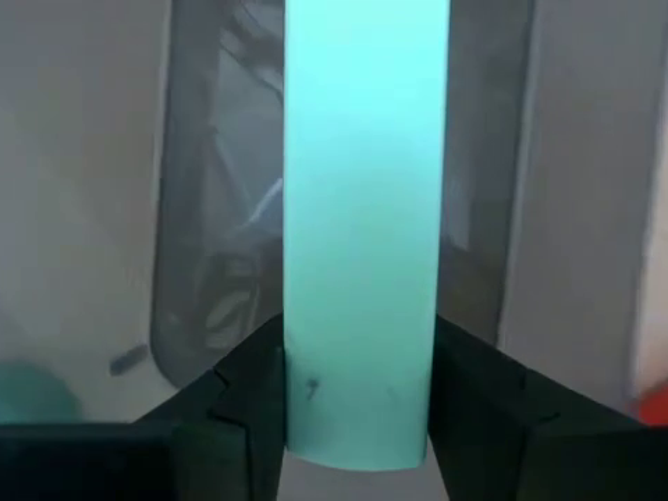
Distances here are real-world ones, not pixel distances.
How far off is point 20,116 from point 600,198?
207 mm

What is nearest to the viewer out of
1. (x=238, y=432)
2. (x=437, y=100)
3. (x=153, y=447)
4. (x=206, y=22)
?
(x=153, y=447)

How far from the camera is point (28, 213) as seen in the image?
15.6cm

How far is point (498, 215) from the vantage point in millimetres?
157

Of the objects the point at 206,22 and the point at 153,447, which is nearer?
the point at 153,447

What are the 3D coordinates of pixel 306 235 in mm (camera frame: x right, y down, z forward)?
(-5, -3, 81)

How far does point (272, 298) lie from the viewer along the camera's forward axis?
15.8 cm

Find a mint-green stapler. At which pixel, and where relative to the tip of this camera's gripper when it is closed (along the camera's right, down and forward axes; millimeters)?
(362, 209), offset (1, -26, -30)

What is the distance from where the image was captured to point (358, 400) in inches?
3.27

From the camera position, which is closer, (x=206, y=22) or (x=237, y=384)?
(x=237, y=384)

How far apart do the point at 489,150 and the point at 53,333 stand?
16.8cm

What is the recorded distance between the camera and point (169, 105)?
156 mm

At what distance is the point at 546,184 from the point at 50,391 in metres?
0.19

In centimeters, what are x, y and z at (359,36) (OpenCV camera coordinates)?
(0.4, -3.6, 7.7)

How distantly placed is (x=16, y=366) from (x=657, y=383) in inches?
9.05

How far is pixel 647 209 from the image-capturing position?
158 millimetres

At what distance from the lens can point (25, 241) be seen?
0.16m

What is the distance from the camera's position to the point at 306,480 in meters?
0.16
